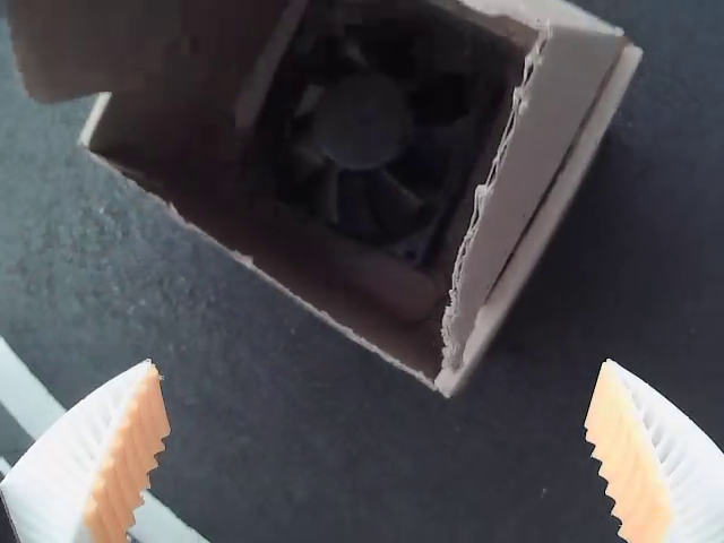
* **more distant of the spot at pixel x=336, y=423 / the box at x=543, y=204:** The spot at pixel x=336, y=423
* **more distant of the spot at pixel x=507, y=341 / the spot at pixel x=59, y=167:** The spot at pixel x=59, y=167
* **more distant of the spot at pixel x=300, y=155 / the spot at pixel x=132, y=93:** The spot at pixel x=300, y=155
